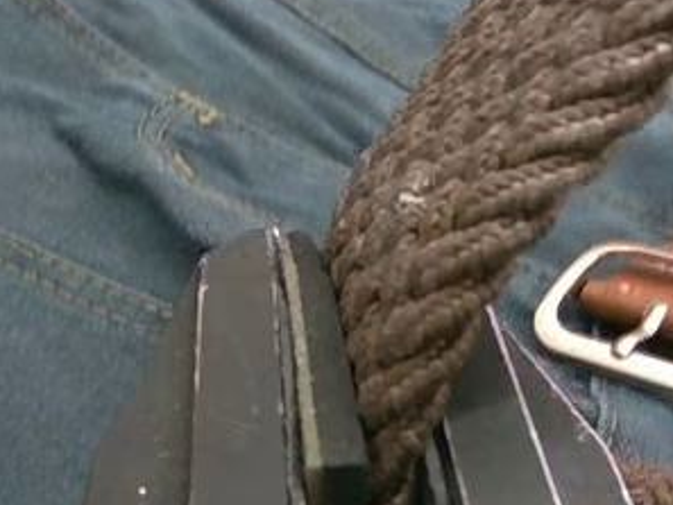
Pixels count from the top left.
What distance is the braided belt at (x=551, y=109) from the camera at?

6.5 centimetres

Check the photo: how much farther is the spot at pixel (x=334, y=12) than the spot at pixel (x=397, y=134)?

24.1 centimetres

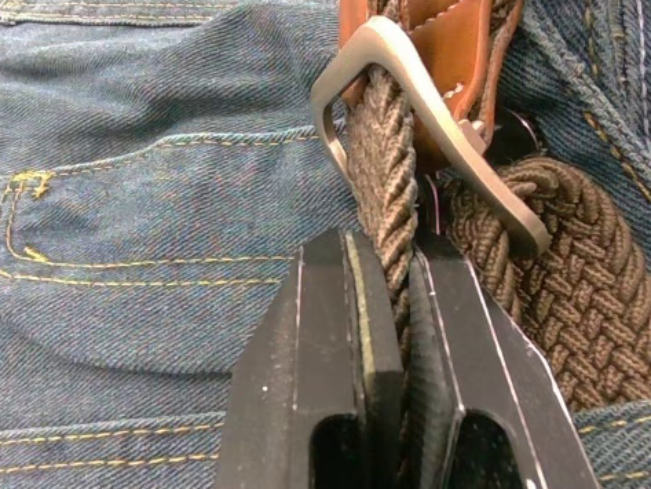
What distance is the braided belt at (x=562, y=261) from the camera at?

8.5 centimetres

